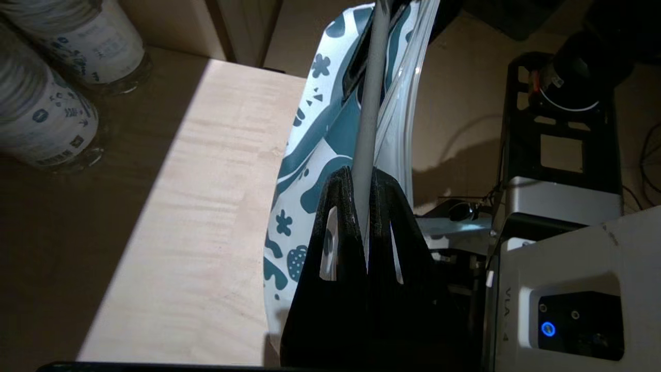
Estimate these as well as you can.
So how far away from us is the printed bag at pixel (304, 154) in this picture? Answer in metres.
0.184 metres
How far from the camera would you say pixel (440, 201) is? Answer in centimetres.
111.7 centimetres
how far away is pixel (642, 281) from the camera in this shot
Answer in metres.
0.216 metres
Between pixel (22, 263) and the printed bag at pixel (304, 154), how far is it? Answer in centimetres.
25.4 centimetres
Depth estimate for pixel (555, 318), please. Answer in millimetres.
406 millimetres
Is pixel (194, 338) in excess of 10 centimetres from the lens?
yes
